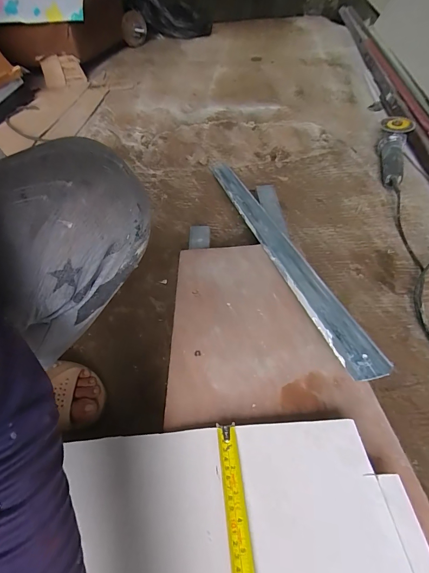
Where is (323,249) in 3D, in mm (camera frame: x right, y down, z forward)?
(269, -95, 807)

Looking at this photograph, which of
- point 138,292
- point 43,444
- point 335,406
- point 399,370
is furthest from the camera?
point 138,292

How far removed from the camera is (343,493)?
1.176 ft

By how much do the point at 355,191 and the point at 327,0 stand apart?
5.896 feet

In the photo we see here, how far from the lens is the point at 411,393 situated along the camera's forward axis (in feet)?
1.877

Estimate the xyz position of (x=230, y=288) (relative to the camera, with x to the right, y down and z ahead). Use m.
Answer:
(0.028, 0.002, 0.610)

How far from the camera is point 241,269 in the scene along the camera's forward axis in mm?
646

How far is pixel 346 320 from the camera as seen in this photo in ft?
1.688

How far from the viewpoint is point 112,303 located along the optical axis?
69.2cm

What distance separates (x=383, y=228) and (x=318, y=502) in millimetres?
713

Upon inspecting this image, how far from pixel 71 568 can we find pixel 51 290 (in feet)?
0.640

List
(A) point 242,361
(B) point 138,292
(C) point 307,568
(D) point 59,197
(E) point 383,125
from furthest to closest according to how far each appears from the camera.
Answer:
(E) point 383,125, (B) point 138,292, (A) point 242,361, (C) point 307,568, (D) point 59,197

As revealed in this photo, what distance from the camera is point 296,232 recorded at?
850 millimetres

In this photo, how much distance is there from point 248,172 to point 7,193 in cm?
92.2

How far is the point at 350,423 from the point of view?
0.402 m

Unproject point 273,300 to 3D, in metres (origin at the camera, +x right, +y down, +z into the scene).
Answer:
(0.105, 0.025, 0.587)

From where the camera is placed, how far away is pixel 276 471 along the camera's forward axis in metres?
0.381

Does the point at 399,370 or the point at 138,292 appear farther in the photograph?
the point at 138,292

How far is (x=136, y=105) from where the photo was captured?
1358 millimetres

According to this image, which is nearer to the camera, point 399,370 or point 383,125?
point 399,370

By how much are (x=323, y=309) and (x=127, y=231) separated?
0.388 meters

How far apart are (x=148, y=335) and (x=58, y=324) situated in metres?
0.357

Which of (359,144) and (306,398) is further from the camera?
(359,144)
